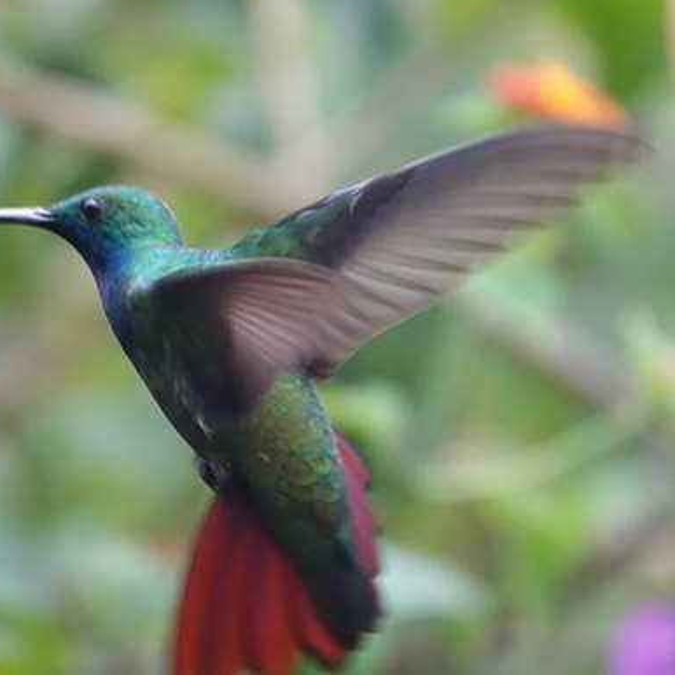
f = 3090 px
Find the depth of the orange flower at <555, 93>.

About 597 millimeters.

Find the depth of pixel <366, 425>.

About 587 millimeters.

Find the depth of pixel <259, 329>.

About 386 millimeters.

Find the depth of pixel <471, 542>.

About 867 millimeters.

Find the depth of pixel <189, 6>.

About 843 millimeters.

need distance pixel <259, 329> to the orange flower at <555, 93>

About 227 millimeters.

